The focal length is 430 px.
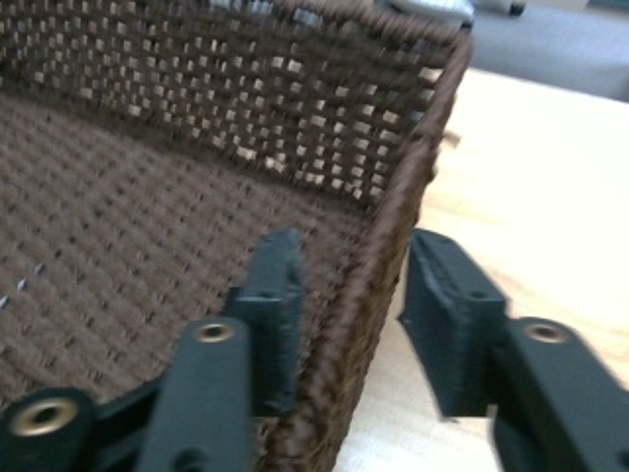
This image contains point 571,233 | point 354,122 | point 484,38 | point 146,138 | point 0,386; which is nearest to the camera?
point 0,386

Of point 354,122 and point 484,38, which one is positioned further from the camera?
point 484,38

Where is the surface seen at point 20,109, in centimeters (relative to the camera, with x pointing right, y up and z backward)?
(-22.5, 9.7, -32.5)

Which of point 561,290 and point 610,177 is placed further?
point 610,177

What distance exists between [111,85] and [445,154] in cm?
24.9

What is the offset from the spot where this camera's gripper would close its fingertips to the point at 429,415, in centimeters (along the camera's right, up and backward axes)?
(4.4, -7.7, -8.4)

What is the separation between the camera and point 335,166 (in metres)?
0.262

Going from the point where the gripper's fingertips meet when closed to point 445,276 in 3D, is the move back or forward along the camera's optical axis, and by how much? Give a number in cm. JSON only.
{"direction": "back", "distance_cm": 2.7}

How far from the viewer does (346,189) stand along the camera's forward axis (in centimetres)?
26.6

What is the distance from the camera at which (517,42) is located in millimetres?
1715

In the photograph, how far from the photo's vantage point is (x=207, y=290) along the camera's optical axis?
0.743ft

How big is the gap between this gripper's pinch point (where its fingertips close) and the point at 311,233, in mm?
141

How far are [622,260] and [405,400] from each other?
0.168 m

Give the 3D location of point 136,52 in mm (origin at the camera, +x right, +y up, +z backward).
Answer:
(-117, 121, -279)

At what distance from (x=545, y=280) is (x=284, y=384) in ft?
0.718

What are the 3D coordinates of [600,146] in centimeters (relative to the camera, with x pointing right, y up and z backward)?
(22.6, 7.1, -33.4)

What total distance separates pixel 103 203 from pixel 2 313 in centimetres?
8.1

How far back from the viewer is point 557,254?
0.261 meters

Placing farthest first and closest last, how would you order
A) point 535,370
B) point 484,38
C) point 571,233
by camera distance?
point 484,38, point 571,233, point 535,370

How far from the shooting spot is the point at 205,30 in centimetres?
25.1

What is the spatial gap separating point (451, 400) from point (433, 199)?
0.224 metres

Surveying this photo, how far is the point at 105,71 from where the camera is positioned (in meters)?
0.298

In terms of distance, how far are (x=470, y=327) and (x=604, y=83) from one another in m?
1.865

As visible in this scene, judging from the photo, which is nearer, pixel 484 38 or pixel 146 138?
pixel 146 138

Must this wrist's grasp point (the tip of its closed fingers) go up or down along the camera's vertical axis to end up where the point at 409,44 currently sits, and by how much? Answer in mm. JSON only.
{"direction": "up", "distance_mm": 100}

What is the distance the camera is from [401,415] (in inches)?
7.76

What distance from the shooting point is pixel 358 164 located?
0.834ft
